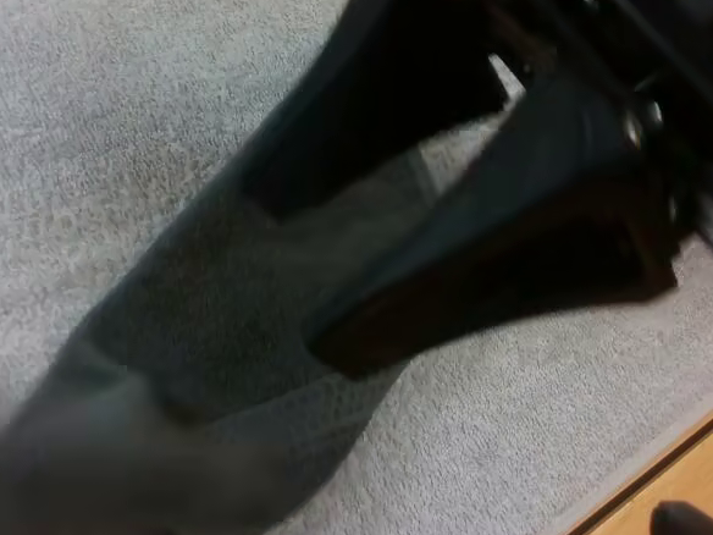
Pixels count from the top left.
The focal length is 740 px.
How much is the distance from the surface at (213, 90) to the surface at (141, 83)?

1.3 in.

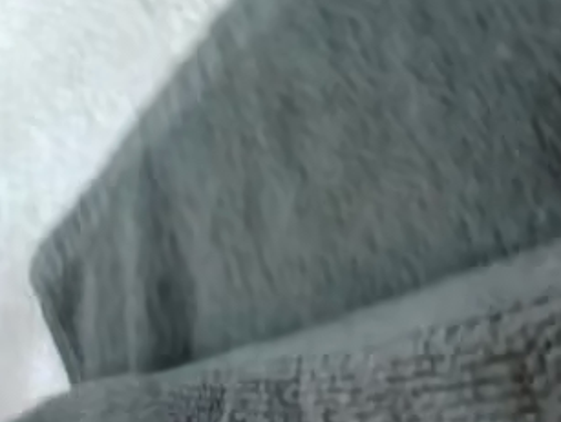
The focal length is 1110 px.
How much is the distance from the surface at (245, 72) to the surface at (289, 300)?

1.9 in.

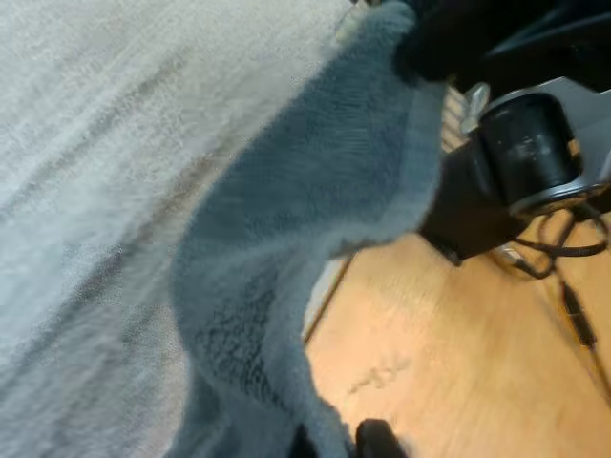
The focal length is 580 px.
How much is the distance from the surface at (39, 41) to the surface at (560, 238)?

19.5 in.

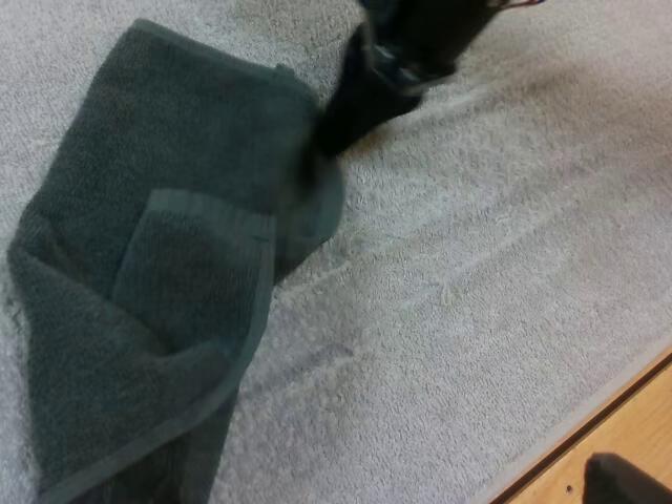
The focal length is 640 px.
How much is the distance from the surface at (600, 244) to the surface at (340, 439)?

9.0 in.

